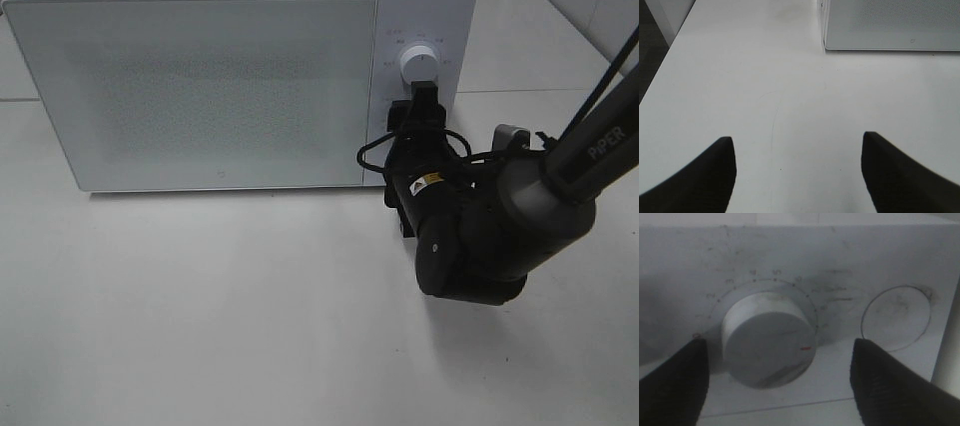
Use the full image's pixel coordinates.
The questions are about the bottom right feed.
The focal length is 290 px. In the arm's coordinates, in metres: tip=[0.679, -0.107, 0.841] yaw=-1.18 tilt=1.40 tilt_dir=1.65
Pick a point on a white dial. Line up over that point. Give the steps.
White dial: pixel (768, 338)
Spot straight below the gripper: (778, 361)
Offset right in the image ≈ 0.009 m, ignoring height (the point only appears left of the landing spot because of the viewpoint)
Offset up in the image ≈ 0.012 m
Image right, in the arm's axes = (cos(yaw), sin(yaw)) = (cos(-1.18), sin(-1.18)) = (0.381, -0.925)
Image up, in the arm's axes = (-sin(yaw), cos(yaw)) = (0.925, 0.381)
Move = offset right × image right + offset up × image up = 0.009 × (0.381, -0.925) + 0.012 × (0.925, 0.381) = (0.015, -0.004) m
New position = tip + move = (0.679, -0.107) + (0.015, -0.004) = (0.694, -0.111) m
Distance to move = √(0.015² + (-0.004)²) = 0.016 m
Lined up to begin with (within 0.02 m)? 0.016 < 0.02, so yes
